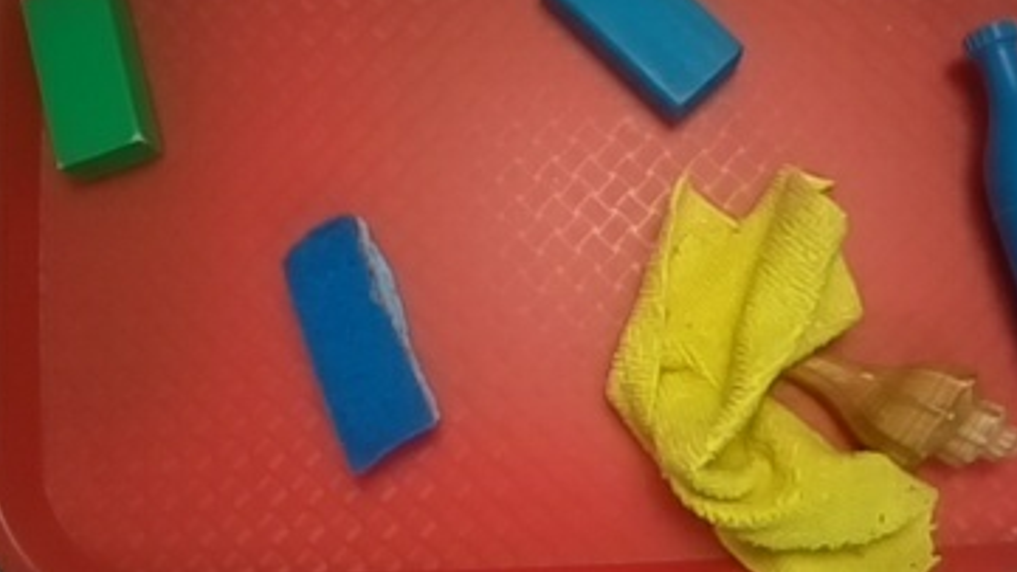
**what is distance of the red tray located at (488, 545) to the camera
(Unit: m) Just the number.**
0.28

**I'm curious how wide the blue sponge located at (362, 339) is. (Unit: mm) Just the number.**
31

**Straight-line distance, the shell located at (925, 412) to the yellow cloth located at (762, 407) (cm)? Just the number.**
5

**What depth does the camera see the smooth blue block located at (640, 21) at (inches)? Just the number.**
11

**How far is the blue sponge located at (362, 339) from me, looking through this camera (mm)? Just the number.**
275

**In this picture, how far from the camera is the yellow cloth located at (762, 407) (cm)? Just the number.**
28

